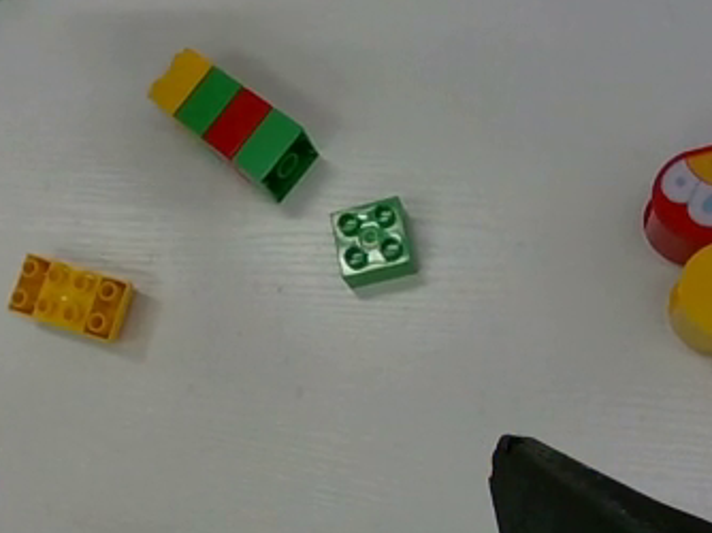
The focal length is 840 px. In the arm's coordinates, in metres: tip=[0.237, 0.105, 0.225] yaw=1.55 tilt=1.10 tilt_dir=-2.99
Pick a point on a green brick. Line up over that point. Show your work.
Green brick: pixel (378, 252)
Spot straight below the gripper: (418, 494)
Gap right in the picture ~ -0.010 m
Gap up in the picture ~ 0.104 m
Picture right, in the arm's axes = (cos(yaw), sin(yaw)) = (cos(1.55), sin(1.55)) = (0.021, 1.000)
Picture up, in the arm's axes = (-sin(yaw), cos(yaw)) = (-1.000, 0.021)
Move = gap right * picture right + gap up * picture up = -0.010 * (0.021, 1.000) + 0.104 * (-1.000, 0.021) = (-0.104, -0.008) m
Target = tip + move = (0.237, 0.105) + (-0.104, -0.008) = (0.133, 0.097) m
Distance to move = sqrt((-0.104)**2 + (-0.008)**2) = 0.104 m
Lined up before the move (within 0.02 m)? 0.104 >= 0.02, so no
